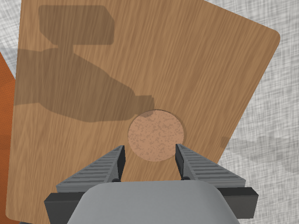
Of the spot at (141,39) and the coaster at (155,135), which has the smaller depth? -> the spot at (141,39)
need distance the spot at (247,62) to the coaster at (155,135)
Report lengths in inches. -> roughly 6.8 inches
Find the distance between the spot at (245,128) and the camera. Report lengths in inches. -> roughly 8.5 inches
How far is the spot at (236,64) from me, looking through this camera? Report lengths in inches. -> roughly 7.5 inches
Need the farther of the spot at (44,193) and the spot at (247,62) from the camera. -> the spot at (44,193)
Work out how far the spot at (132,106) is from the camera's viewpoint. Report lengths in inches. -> roughly 7.9 inches
